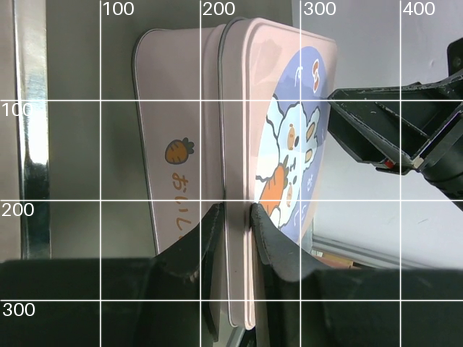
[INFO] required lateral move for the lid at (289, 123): right
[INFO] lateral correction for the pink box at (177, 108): left
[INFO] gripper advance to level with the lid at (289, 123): 51 millimeters
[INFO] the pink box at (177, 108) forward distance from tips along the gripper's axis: 25 millimeters
